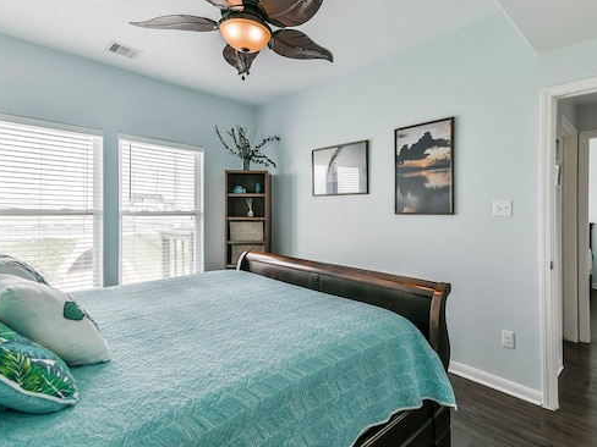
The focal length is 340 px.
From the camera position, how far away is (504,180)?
2343 millimetres

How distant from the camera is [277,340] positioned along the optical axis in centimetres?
141

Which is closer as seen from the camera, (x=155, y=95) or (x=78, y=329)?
(x=78, y=329)

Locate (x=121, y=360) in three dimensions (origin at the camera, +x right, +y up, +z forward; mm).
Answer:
(-629, -490, 1279)

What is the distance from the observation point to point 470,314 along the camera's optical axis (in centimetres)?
258

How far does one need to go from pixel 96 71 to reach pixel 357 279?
314cm

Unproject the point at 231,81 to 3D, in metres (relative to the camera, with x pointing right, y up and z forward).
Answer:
(-0.72, 1.57, 3.70)

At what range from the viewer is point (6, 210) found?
2936 millimetres

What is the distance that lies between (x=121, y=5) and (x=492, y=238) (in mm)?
3112

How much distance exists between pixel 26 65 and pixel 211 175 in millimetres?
1903

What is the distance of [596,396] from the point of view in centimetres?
227

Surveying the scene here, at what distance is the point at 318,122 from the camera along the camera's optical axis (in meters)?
3.76

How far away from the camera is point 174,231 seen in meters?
3.95

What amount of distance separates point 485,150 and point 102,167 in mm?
3423

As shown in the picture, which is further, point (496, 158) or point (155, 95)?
point (155, 95)

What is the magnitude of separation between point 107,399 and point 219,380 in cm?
31

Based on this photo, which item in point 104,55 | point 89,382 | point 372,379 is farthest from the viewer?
point 104,55

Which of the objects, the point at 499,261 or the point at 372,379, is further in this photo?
the point at 499,261

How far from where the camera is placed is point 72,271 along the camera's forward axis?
128 inches

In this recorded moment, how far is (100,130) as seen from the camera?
11.0 feet

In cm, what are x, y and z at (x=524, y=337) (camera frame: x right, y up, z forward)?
(158, -79, 230)

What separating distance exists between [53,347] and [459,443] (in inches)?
78.6

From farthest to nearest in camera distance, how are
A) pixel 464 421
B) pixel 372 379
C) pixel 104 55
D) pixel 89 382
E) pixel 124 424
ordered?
pixel 104 55, pixel 464 421, pixel 372 379, pixel 89 382, pixel 124 424
